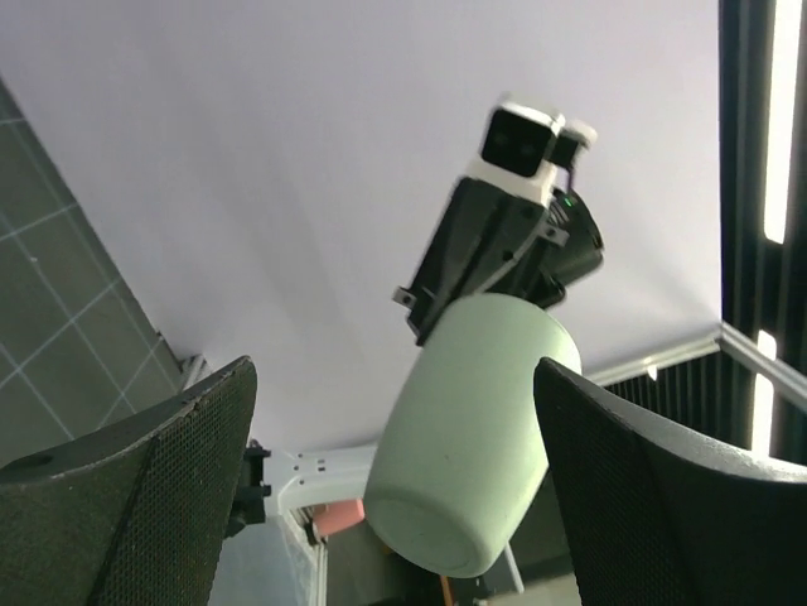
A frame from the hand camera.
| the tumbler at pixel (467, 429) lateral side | Right. |
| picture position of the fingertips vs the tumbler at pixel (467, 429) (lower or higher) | Higher. |
